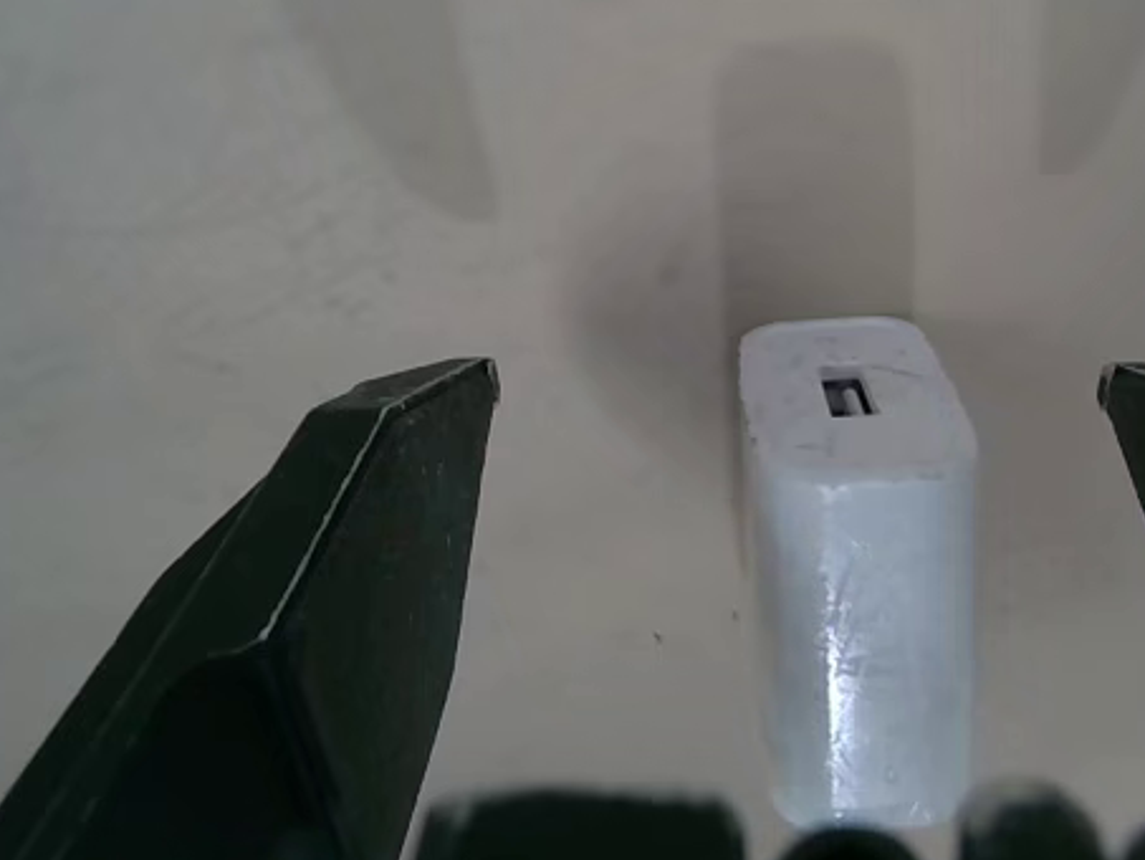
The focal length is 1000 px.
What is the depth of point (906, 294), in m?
0.135
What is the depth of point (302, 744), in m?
0.061
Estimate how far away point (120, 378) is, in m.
0.132
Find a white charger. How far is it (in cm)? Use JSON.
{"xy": [860, 436], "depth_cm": 10.6}
